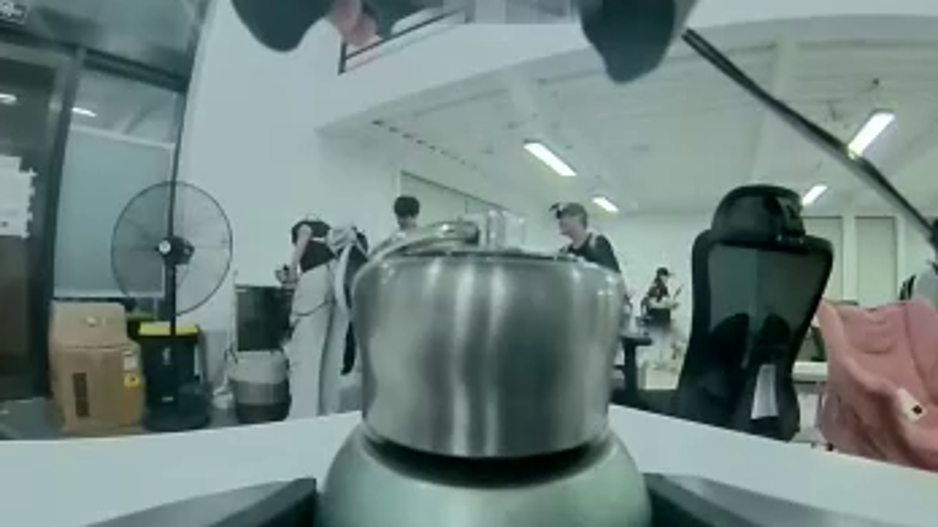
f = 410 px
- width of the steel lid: 0.051 metres
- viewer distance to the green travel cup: 0.066 metres
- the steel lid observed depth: 0.069 metres
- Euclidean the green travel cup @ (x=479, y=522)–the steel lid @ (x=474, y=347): 0.031 metres
